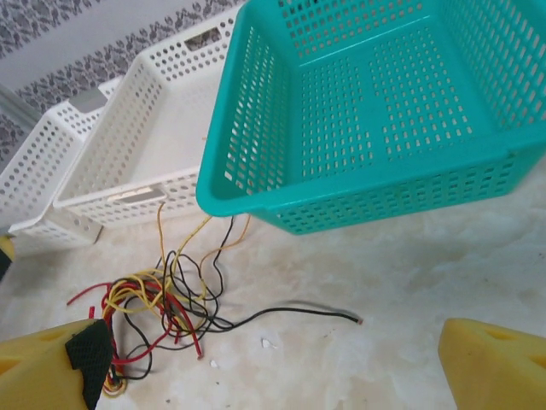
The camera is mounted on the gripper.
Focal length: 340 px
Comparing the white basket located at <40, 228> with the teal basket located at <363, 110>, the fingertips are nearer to the teal basket.
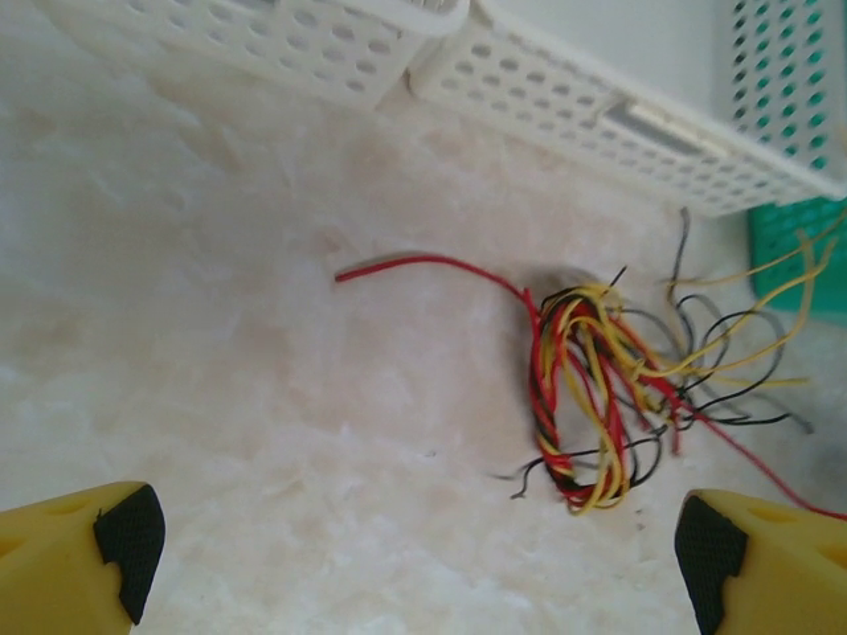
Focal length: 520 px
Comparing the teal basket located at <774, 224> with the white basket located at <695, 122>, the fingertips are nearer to the white basket.
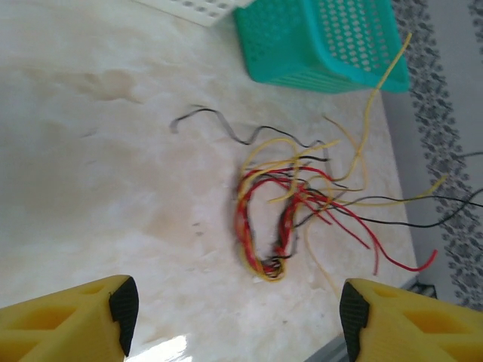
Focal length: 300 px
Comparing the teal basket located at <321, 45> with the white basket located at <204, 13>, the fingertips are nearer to the teal basket.
